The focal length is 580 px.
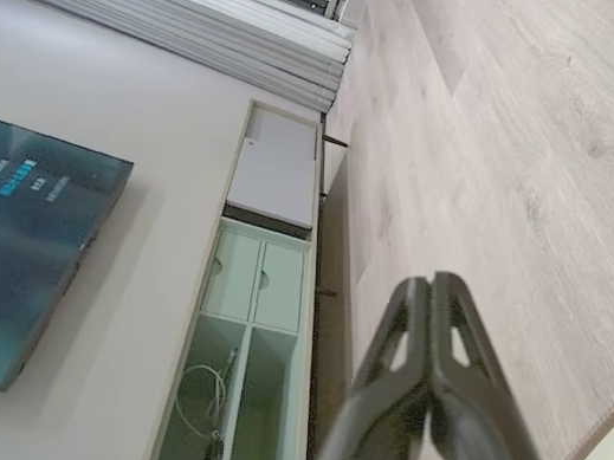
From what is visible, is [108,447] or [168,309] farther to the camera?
[168,309]

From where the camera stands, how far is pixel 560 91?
3.414ft

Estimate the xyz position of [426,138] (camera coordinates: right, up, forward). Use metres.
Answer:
(0.371, 0.280, 1.802)

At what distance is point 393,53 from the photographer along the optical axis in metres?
2.672

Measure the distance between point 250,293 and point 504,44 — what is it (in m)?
1.088

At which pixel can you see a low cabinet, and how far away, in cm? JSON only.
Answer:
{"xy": [238, 364], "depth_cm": 174.6}

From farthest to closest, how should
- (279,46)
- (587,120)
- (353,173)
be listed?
(279,46) → (353,173) → (587,120)

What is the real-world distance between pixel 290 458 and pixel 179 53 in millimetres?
3227

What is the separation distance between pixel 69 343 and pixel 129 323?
18.6 centimetres

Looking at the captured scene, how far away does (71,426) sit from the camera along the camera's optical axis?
5.641ft

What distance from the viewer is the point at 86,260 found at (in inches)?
87.93

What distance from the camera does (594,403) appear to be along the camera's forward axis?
0.727m

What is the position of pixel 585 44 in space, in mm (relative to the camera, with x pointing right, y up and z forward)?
(506, 340, 997)

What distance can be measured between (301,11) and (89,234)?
2.478m

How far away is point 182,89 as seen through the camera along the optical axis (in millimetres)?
3682

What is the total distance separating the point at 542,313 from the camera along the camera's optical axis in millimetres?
901

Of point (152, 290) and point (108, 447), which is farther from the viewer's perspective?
point (152, 290)

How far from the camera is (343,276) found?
2.339 meters
